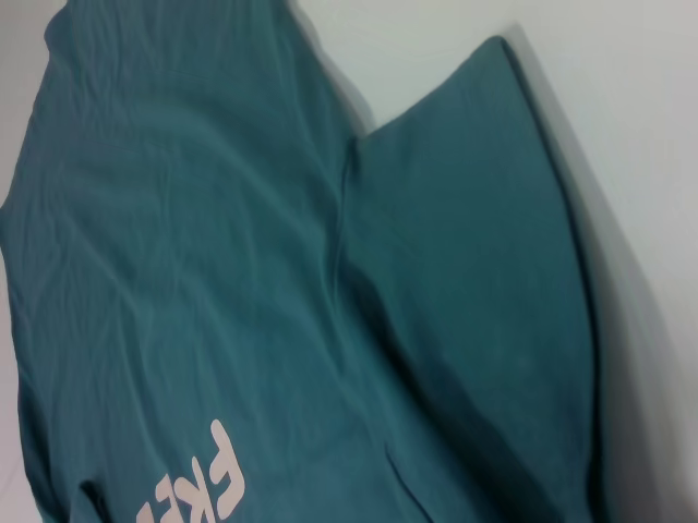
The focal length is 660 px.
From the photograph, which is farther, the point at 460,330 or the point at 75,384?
the point at 75,384

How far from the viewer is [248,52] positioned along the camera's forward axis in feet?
1.185

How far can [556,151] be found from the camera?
0.692ft

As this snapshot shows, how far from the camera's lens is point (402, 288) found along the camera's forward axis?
0.258 metres

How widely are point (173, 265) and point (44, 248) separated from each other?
29.0 centimetres

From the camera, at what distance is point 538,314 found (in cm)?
21.2

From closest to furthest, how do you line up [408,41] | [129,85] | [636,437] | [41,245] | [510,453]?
[636,437] → [510,453] → [408,41] → [129,85] → [41,245]

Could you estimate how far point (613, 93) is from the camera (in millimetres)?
197

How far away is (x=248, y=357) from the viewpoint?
0.346 meters

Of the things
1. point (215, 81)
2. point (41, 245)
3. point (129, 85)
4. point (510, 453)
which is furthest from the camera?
point (41, 245)

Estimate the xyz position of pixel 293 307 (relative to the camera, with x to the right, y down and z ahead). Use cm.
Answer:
(-2.9, 2.1, 31.4)

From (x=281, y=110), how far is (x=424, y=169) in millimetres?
109

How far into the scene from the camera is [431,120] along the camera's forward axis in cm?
25.1

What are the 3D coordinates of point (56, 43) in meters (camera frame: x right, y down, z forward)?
(-0.278, -0.206, 0.620)

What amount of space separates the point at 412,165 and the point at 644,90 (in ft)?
0.298

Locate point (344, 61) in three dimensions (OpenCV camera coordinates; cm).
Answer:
(-0.5, -9.2, 30.0)

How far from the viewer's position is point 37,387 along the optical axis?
0.642 meters

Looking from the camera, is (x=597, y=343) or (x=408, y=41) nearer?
(x=597, y=343)

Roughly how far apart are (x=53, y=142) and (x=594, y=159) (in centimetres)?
56.4

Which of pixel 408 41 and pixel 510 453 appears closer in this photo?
pixel 510 453

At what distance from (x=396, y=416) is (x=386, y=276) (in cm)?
5.5

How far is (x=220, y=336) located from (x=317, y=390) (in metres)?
0.094

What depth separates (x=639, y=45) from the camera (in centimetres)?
19.2
